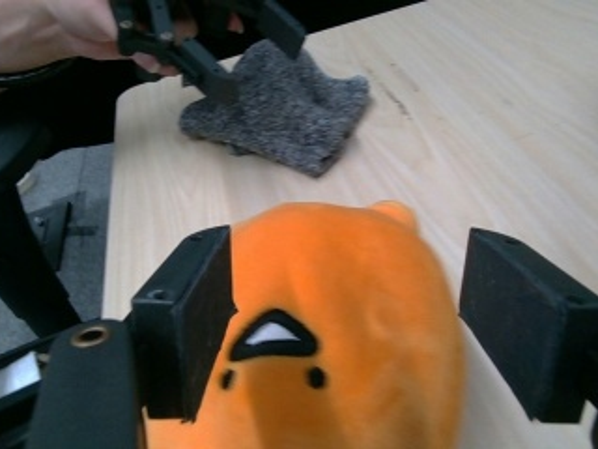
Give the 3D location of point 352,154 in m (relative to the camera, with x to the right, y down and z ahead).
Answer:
(0.043, -0.057, 0.329)

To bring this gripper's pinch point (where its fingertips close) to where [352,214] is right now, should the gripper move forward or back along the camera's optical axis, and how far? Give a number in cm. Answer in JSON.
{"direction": "forward", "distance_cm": 5.5}

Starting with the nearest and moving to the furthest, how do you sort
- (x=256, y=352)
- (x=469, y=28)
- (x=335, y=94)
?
(x=256, y=352)
(x=335, y=94)
(x=469, y=28)

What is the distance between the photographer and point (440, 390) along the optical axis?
0.13 m

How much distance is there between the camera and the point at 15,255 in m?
0.40

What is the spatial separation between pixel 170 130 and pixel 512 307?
0.38 meters

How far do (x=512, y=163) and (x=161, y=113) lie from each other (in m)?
0.33

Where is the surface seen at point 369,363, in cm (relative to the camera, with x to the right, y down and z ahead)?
(2.1, 4.1, 11.9)

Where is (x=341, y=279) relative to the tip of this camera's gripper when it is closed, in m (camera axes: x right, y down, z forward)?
(0.002, 0.012, 0.022)

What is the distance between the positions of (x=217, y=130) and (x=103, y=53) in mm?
105

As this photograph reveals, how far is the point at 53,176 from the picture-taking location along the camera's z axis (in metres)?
1.55

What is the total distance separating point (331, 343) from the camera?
11.8 centimetres

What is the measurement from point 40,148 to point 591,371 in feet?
1.30

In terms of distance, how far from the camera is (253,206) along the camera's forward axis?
0.31 metres

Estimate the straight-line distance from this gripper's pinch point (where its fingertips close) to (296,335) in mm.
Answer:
28

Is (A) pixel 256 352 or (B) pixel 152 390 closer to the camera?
(B) pixel 152 390

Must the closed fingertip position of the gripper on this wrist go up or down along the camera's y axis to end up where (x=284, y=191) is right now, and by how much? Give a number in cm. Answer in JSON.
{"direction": "up", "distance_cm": 3.2}

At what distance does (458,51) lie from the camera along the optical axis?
1.326ft

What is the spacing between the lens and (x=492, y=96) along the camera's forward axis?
347mm

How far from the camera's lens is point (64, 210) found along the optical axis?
137.8cm

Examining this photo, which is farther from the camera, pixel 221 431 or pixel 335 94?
pixel 335 94

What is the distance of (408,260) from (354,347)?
45 millimetres

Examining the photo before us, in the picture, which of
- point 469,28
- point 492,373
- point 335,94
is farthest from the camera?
point 469,28

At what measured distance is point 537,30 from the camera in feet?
1.33

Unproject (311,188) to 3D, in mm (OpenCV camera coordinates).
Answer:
(10, -28, 312)

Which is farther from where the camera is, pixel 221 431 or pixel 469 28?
pixel 469 28

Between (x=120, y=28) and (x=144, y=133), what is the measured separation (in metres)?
0.17
